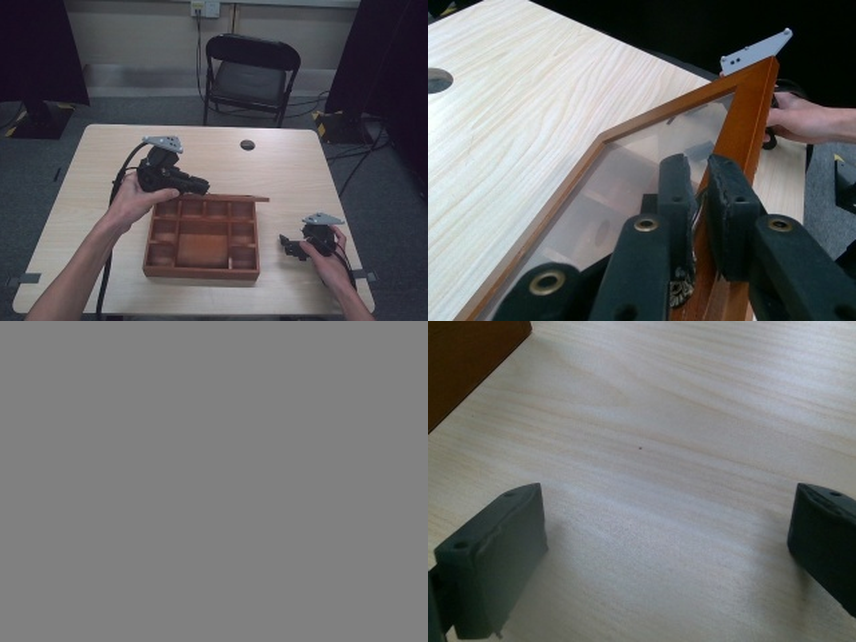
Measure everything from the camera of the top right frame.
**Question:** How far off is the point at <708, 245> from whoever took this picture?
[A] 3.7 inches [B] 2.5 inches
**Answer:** A

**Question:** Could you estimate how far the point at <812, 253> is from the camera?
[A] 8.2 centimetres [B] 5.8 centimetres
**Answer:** B

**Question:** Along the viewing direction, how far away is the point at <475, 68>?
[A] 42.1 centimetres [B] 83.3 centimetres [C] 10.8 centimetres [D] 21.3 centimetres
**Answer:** A

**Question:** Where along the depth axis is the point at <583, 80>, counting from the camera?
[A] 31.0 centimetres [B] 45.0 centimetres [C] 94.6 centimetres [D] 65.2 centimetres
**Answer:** B

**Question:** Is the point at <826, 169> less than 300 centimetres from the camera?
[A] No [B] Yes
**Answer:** B

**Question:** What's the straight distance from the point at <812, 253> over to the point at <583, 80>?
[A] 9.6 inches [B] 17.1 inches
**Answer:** B

